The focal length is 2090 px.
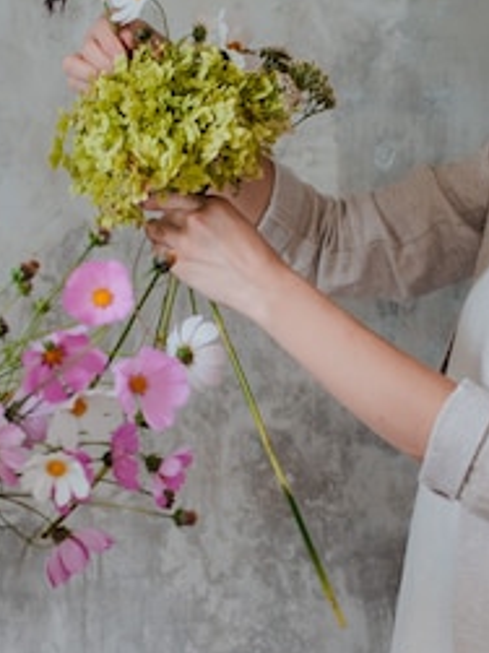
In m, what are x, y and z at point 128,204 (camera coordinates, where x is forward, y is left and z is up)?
(2.21, 0.12, 0.13)

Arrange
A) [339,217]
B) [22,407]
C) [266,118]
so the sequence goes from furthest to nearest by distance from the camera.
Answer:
[339,217] > [266,118] > [22,407]

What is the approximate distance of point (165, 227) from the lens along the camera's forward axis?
2440mm

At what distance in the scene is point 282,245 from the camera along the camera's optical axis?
2.85 m

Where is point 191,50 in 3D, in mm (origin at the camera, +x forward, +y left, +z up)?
(2186, 55, 286)

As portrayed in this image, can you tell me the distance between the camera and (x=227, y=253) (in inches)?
94.5

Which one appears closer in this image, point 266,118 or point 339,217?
point 266,118

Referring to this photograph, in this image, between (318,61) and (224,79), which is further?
(318,61)

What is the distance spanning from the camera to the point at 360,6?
3.02m

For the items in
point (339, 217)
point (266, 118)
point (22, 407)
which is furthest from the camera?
point (339, 217)

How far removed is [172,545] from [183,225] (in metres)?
0.78

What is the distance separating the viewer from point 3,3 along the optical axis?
120 inches

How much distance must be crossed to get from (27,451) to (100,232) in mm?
223

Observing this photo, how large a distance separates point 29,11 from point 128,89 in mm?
913

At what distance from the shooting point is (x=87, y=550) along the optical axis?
1.90m

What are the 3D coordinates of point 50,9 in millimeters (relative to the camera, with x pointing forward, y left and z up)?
(2921, 267, 438)

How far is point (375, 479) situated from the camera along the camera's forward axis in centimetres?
307

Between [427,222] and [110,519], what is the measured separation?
651 mm

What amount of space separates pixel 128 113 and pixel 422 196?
0.80 m

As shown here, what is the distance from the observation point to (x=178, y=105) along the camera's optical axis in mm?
2164

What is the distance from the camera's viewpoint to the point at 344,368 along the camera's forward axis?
240 cm

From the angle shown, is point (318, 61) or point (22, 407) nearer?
point (22, 407)
